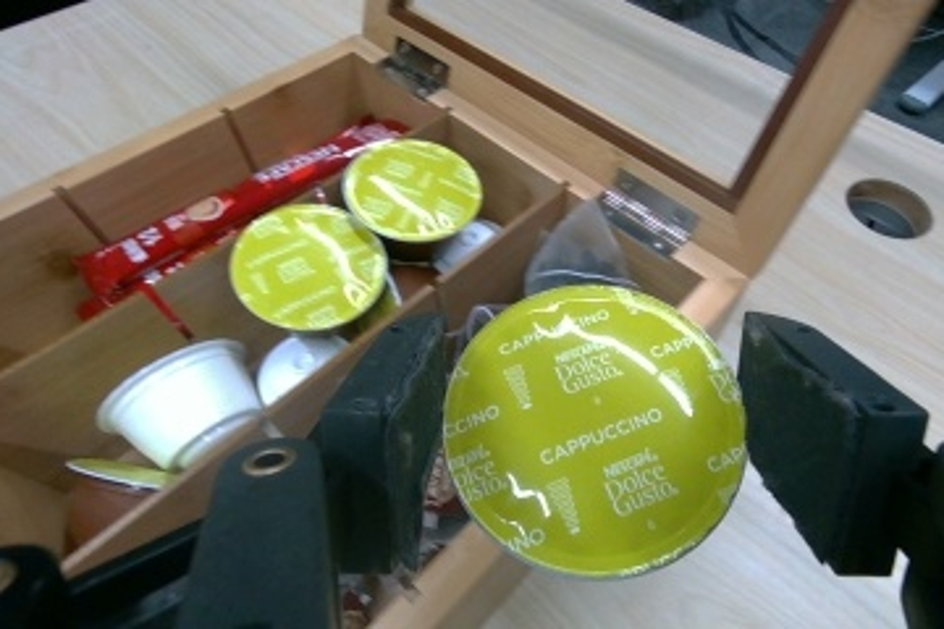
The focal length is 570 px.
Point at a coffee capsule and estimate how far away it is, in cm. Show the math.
Pixel: (593, 431)
Edge pixels: (444, 432), (743, 432)
Size in the image = 743 - 444 = 299 px
True size ≈ 4.6 cm
Depth = focal length × true size / size in the image = 570 × 4.6 / 299 = 8.8 cm
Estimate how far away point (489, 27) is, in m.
0.43
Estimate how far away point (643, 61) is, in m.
0.42
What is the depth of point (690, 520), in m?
0.08
